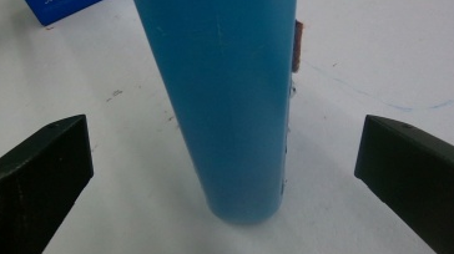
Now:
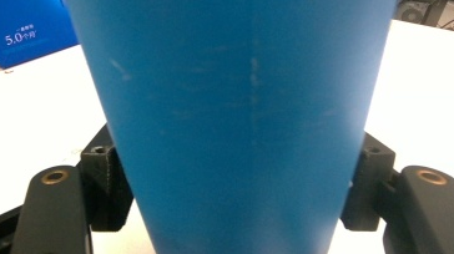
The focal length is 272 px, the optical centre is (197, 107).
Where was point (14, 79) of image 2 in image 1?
[56, 35]
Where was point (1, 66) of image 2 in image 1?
[43, 23]
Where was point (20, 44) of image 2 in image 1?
[56, 2]
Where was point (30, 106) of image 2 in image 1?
[74, 58]
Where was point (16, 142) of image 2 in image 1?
[69, 88]
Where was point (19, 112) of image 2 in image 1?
[66, 63]
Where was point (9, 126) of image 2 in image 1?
[60, 75]
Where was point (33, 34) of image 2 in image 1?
out of view
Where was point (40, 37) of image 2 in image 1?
out of view
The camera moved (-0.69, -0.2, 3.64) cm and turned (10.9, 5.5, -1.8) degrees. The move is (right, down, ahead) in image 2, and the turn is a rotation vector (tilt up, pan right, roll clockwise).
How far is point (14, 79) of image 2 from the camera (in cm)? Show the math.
Match in image 1: (56, 35)
Lens distortion: small
Corrected for the turn = (56, 35) rotated by (-10.9, -5.5, 1.8) degrees = (28, 81)
Parallax in x = 28 − 14 = 14 px
Pixels from centre = 28 − 197 = -169 px
Depth = (focal length × move right − pixels from centre × move ahead) ÷ parallax = (272 × (-0.69) − (-169) × 3.64) ÷ 14 = (-187.68 − (-615.16)) ÷ 14 = 427.48 ÷ 14 = 30.5 cm
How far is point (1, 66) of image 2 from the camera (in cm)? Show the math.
Match in image 1: (43, 23)
Lens distortion: small
Corrected for the turn = (43, 23) rotated by (-10.9, -5.5, 1.8) degrees = (16, 69)
Parallax in x = 16 − 1 = 15 px
Pixels from centre = 16 − 197 = -181 px
Depth = (focal length × move right − pixels from centre × move ahead) ÷ parallax = (272 × (-0.69) − (-181) × 3.64) ÷ 15 = (-187.68 − (-658.84)) ÷ 15 = 471.16 ÷ 15 = 31.4 cm
